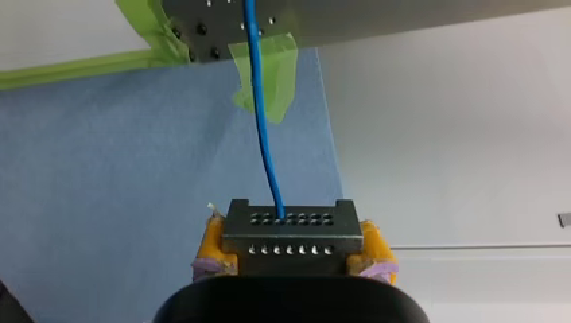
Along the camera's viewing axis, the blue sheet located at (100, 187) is 66 cm out.
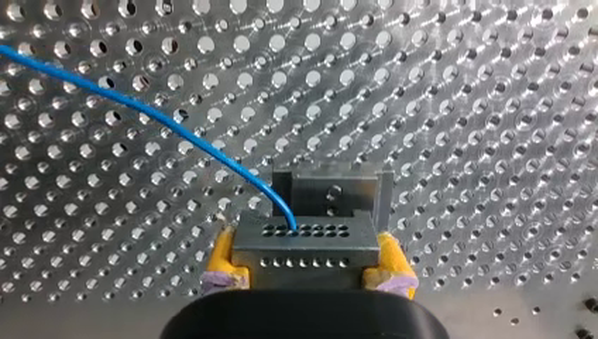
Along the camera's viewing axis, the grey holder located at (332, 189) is 14 cm out.
